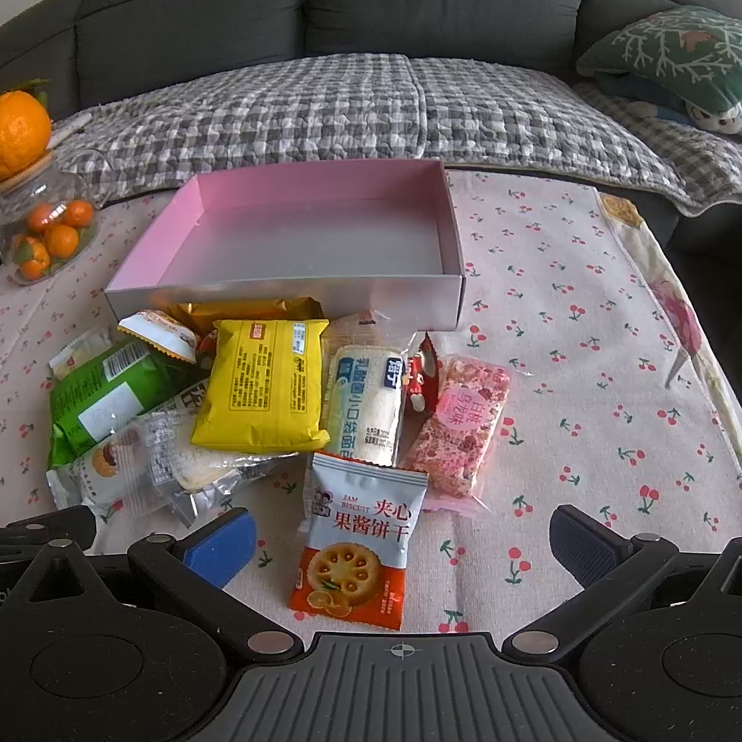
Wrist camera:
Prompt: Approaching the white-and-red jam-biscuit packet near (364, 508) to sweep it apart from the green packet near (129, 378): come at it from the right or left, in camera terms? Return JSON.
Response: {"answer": "left"}

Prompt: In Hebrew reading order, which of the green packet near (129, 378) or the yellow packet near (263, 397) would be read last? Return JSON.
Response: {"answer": "the green packet"}

